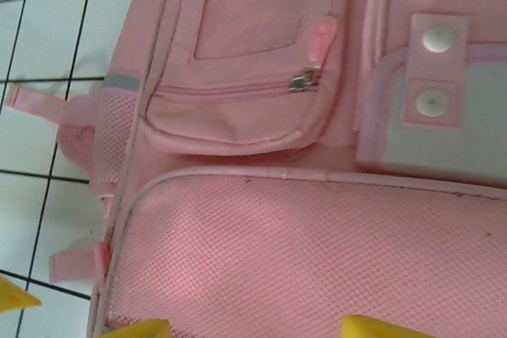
[INFO] width (the pink strap buckle at pixel <437, 43>) (m): 0.025
[INFO] sensor-to-pink strap buckle at pixel <437, 43> distance (m): 0.182
[INFO] the bag at pixel <251, 233> distance from lens (m): 0.179
[INFO] length (the pink strap buckle at pixel <437, 43>) (m): 0.055
